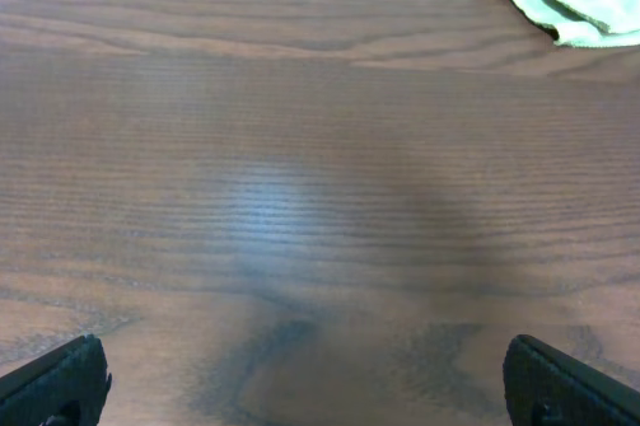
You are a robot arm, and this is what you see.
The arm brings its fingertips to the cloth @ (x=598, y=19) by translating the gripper 225 mm to the right, 81 mm up and 275 mm forward.
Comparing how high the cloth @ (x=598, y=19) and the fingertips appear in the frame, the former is higher.
